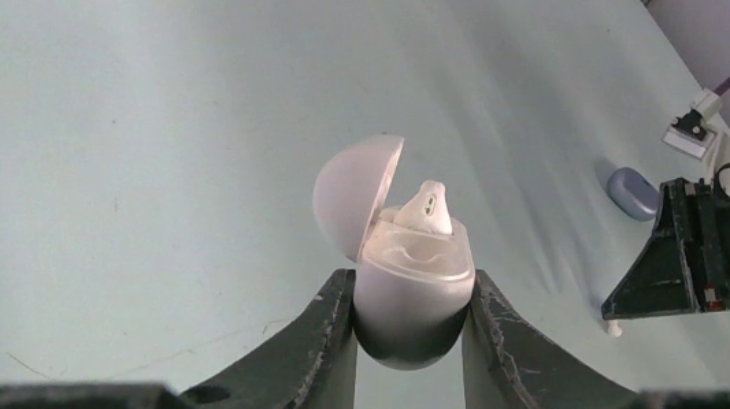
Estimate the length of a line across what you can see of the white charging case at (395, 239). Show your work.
True size: about 4.7 cm
Opposite edges: (361, 142), (438, 357)
Apparent size = sqrt((438 - 361)^2 + (357 - 142)^2) = 228 px
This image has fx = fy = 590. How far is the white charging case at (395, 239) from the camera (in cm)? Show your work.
Distance from the camera = focal length * true size / apparent size = 590 * 4.7 / 228 = 12.2 cm
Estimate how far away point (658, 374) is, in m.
0.532
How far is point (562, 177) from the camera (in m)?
0.613
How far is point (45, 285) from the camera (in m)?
0.341
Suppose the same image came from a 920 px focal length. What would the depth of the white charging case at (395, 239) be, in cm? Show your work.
Distance from the camera = focal length * true size / apparent size = 920 * 4.7 / 228 = 19.0 cm
